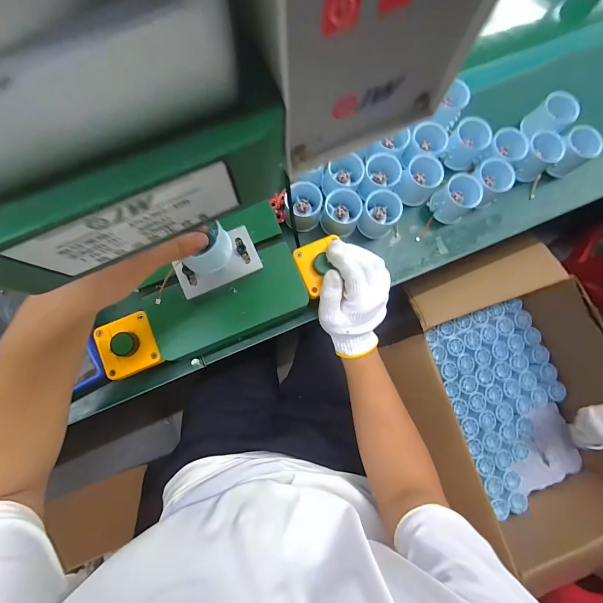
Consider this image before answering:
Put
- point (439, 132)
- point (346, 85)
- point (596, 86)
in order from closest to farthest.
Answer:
1. point (346, 85)
2. point (439, 132)
3. point (596, 86)

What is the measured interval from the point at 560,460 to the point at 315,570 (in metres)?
1.007

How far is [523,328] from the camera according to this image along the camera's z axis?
95.0cm

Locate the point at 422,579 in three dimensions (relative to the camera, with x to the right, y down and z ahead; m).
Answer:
(0.107, 0.245, 0.271)

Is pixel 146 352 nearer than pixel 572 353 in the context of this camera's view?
Yes

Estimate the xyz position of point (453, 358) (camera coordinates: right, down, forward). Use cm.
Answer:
(46.0, 17.3, 92.7)

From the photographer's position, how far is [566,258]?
1256mm

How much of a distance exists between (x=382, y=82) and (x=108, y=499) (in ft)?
4.058

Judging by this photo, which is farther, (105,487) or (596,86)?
(105,487)

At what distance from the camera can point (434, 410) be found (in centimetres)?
68.9

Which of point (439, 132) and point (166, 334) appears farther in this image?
point (439, 132)

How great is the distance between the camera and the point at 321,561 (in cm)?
32.0

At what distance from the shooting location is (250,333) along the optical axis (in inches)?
17.06

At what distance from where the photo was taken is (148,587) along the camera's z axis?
27.7 cm

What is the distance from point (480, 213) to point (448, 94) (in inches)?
7.43

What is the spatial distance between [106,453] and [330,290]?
3.489 ft

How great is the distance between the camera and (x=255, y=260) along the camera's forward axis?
1.238ft

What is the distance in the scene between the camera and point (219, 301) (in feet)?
1.248

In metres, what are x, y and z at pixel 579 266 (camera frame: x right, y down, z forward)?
(1.082, -0.137, 1.194)

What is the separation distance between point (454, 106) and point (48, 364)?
61.4 cm

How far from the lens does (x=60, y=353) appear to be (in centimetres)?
25.5

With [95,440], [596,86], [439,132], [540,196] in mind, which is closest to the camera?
[439,132]

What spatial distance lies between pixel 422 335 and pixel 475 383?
0.326m
